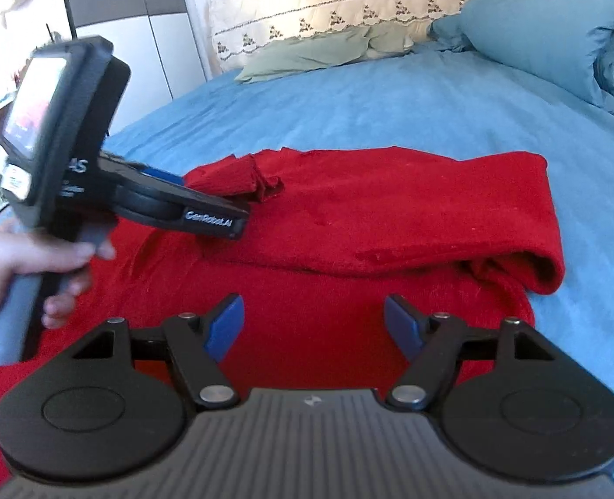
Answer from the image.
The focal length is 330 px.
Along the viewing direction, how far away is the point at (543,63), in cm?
35.7 cm
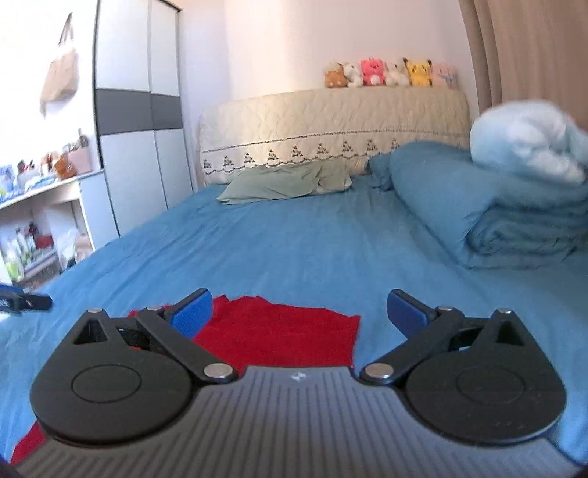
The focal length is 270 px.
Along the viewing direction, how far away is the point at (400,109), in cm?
143.8 cm
